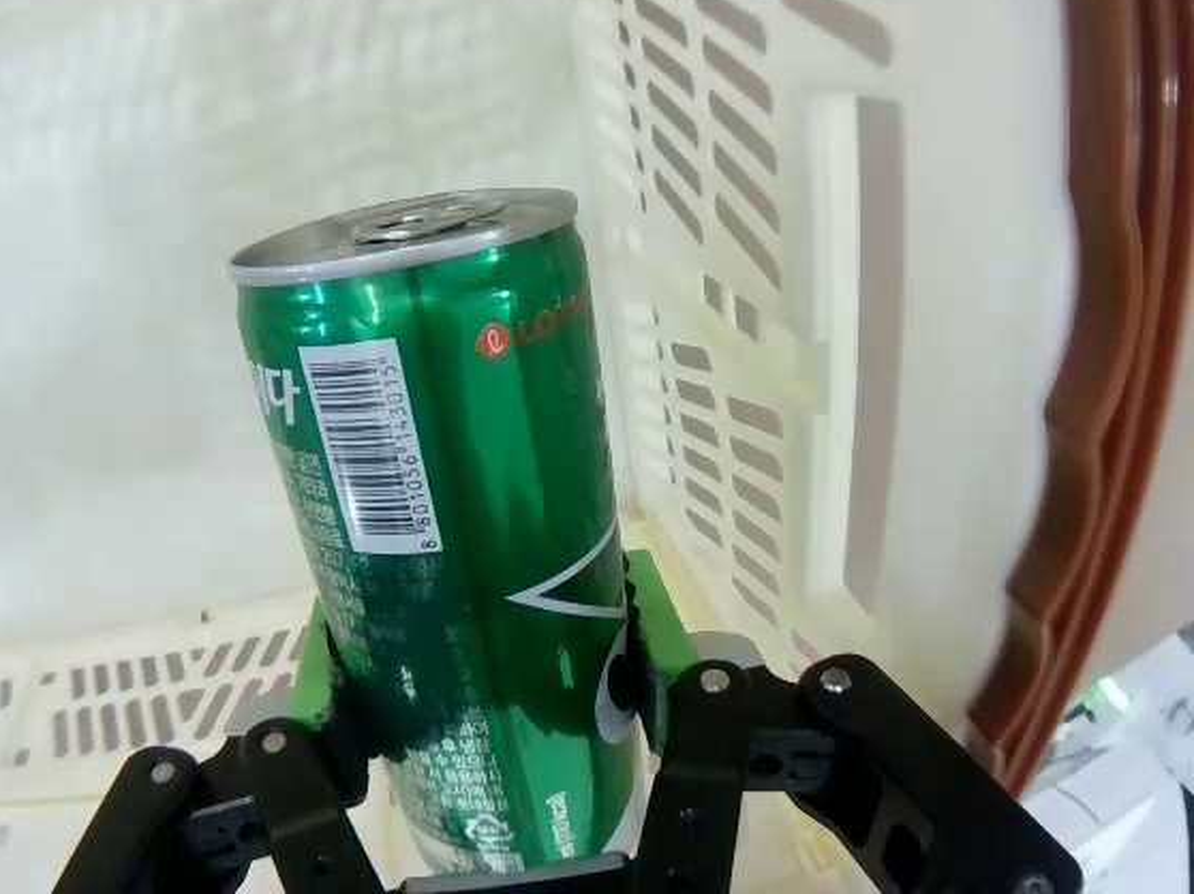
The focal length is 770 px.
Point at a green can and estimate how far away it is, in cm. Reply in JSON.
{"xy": [420, 328], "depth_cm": 9.3}
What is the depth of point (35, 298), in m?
0.22
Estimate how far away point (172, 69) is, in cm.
20.1
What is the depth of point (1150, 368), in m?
0.06
